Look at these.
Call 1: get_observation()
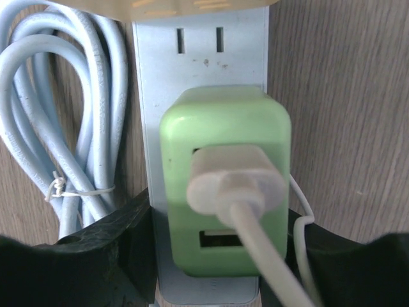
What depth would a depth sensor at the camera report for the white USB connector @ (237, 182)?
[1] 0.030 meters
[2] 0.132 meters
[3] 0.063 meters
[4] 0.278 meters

[3]

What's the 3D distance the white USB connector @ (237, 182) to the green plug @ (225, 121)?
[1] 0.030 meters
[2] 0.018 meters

[2]

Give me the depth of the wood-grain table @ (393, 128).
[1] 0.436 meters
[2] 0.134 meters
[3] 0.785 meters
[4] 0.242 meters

[2]

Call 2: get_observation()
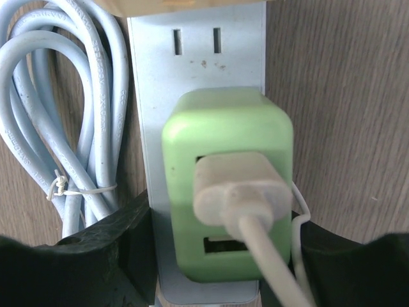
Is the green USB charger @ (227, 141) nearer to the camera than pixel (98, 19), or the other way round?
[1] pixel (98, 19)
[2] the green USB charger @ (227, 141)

[2]

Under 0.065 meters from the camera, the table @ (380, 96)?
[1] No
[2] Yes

[1]

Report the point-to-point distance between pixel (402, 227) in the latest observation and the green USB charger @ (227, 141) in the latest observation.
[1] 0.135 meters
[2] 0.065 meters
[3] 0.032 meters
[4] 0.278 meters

[1]

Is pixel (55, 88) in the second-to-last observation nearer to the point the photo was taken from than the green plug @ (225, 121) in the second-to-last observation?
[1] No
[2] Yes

[1]

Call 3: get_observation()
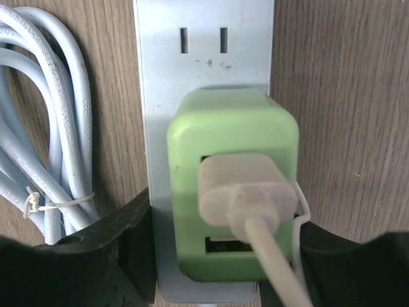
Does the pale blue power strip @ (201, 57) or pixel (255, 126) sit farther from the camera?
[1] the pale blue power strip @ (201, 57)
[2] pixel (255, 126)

[1]

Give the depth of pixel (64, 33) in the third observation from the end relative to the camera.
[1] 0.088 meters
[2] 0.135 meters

[2]

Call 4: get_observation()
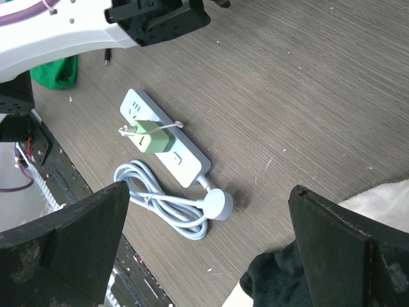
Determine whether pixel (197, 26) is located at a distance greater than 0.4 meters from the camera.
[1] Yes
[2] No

[2]

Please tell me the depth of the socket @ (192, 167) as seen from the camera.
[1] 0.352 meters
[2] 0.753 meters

[1]

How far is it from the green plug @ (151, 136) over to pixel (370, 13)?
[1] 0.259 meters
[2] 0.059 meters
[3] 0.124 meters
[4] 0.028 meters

[1]

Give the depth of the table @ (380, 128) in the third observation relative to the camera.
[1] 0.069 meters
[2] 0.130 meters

[2]

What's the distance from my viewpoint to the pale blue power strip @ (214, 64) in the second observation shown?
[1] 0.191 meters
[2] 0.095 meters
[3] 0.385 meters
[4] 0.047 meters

[2]

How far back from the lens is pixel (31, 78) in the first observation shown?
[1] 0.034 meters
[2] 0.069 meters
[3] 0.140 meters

[3]

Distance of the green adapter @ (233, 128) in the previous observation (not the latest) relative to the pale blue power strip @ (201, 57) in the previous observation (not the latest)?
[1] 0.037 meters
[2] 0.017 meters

[1]

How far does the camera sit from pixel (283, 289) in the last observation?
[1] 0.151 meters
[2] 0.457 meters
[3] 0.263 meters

[3]

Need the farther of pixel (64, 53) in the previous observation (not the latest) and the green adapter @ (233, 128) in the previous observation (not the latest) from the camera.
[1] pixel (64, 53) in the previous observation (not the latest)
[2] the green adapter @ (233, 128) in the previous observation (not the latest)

[1]

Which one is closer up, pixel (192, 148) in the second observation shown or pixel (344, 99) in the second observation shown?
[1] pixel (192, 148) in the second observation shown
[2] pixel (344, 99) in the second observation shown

[1]

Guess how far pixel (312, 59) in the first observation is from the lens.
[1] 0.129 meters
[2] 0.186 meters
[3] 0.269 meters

[1]

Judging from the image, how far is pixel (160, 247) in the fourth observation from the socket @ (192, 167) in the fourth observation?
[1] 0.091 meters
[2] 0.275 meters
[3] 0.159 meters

[3]

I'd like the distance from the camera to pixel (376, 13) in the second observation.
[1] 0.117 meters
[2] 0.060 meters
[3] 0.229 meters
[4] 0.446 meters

[1]

